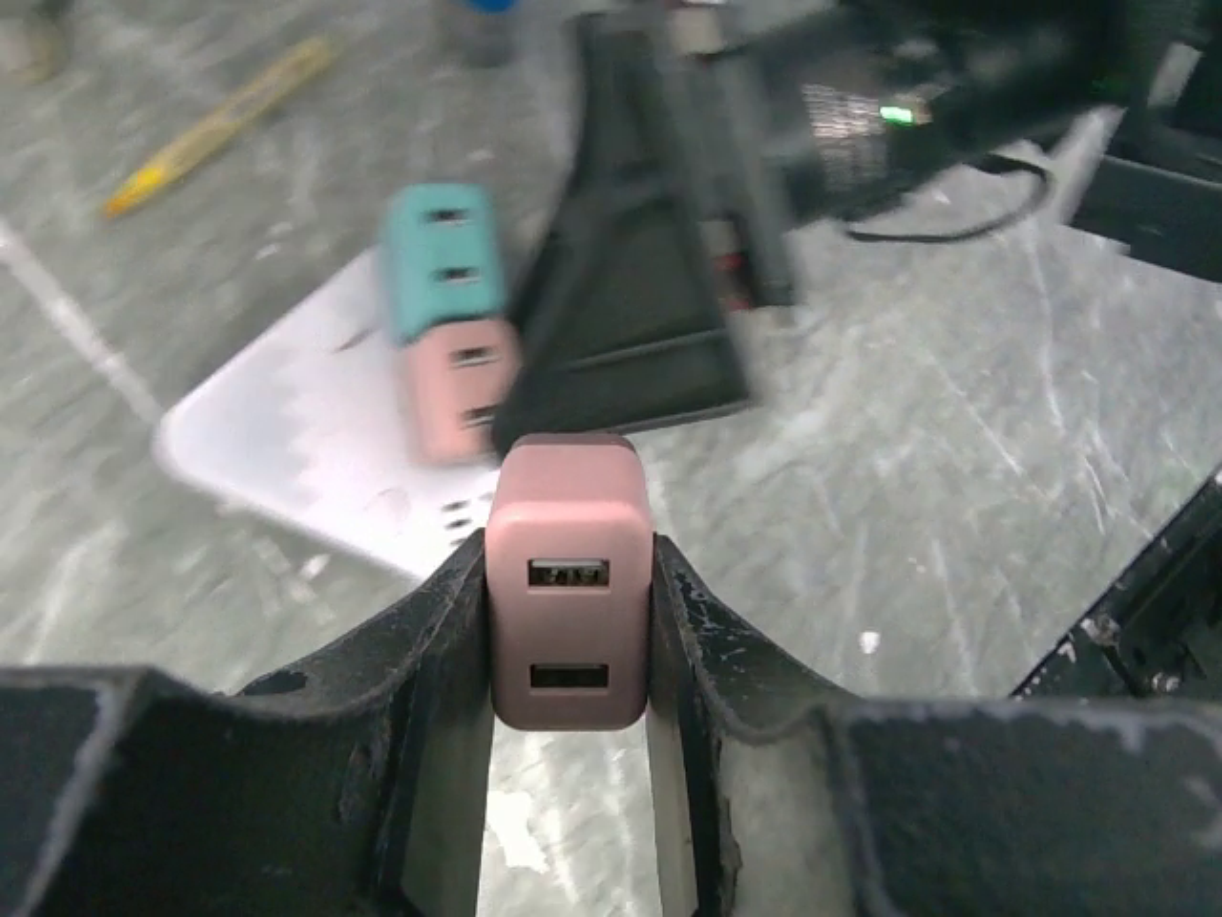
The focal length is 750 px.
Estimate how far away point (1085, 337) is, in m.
0.38
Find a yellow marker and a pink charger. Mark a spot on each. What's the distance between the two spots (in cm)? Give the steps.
Yellow marker: pixel (312, 56), depth ~ 28.2 cm
Pink charger: pixel (569, 524), depth ~ 11.1 cm
Gap across the image ~ 19.6 cm
Depth gap = 28.2 - 11.1 = 17.1 cm
Distance = sqrt(gap across the image**2 + depth gap**2) = sqrt(19.6**2 + 17.1**2) = 26.0 cm
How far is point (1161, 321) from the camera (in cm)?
39.8
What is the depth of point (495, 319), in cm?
22.9
